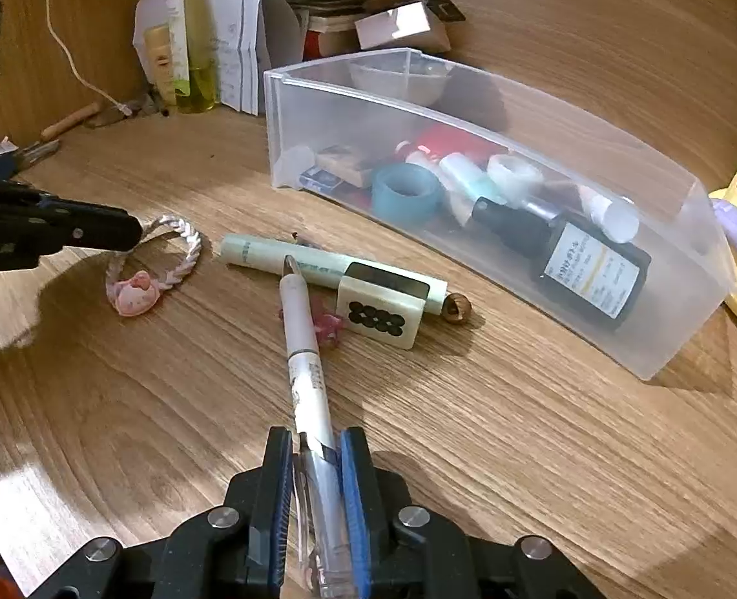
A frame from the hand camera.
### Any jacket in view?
no

### Find the distance between the pen at pixel x=308, y=366 and the camera. (in inches)
Looks like 5.3 inches.

### What's the camera's distance to the worktop at pixel x=512, y=431? (in inches)
Roughly 5.6 inches from the viewpoint.

